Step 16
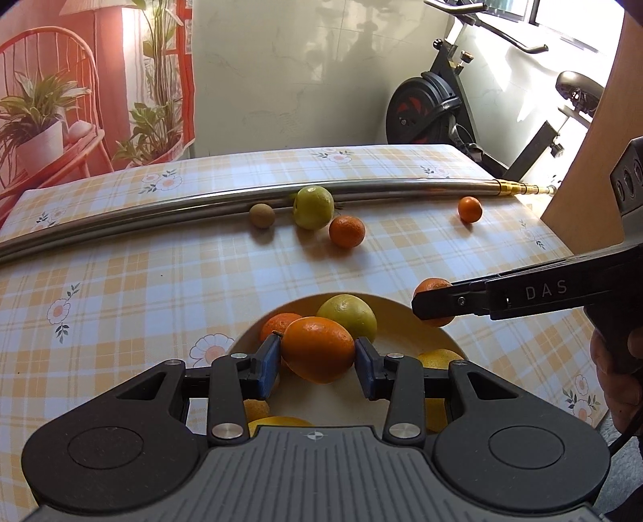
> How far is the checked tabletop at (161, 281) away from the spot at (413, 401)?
25.6cm
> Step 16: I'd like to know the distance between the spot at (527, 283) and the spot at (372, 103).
158.1cm
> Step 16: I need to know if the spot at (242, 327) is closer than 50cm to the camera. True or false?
true
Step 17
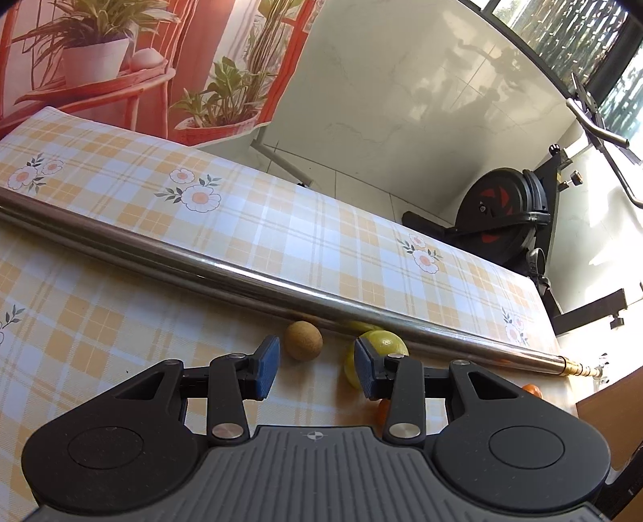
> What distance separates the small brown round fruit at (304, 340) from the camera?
20.2cm
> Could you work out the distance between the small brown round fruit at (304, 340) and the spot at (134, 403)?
14.5cm
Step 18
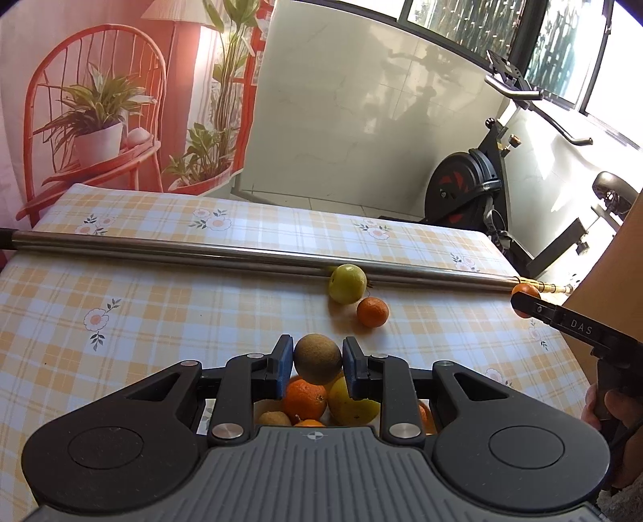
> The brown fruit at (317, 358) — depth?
12.9cm
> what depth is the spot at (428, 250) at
51.4cm
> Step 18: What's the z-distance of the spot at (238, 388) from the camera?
8.0cm
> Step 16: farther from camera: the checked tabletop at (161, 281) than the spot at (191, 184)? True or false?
false
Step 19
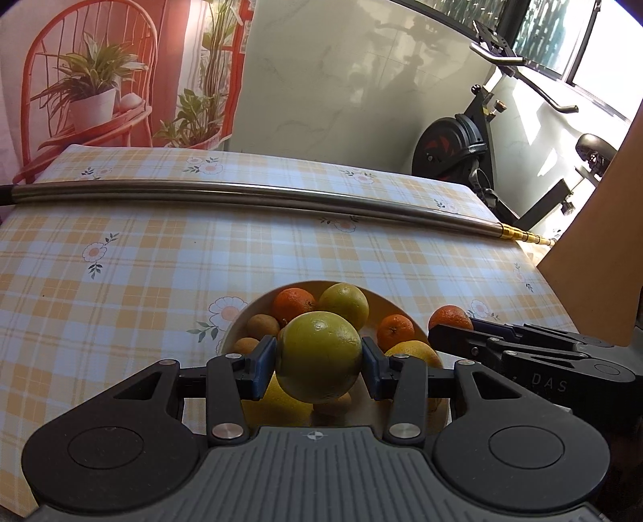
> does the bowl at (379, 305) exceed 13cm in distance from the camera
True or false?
true
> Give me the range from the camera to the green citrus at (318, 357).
12.4cm
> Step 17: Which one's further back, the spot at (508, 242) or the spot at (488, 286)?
the spot at (508, 242)
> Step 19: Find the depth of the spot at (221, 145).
115.6cm
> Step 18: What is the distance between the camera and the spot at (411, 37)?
103.6cm
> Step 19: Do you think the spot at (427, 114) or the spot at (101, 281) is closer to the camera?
the spot at (101, 281)
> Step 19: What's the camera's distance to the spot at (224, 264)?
30.7cm
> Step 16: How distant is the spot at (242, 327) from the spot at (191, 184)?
23.8cm
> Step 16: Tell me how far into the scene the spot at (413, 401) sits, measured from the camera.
7.2cm
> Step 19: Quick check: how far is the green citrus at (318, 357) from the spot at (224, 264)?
21.2cm
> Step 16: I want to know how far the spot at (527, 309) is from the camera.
11.9cm
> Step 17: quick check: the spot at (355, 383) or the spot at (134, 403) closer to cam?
the spot at (134, 403)
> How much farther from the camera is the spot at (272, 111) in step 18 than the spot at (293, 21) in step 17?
53.5cm
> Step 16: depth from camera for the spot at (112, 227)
27.8cm
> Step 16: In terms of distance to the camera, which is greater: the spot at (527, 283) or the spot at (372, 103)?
the spot at (372, 103)
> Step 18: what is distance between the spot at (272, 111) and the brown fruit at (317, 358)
132.2cm
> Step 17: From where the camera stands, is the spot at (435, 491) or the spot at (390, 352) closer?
the spot at (435, 491)
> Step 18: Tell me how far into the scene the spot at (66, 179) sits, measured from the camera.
46.8cm
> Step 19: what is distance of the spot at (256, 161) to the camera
48.1cm
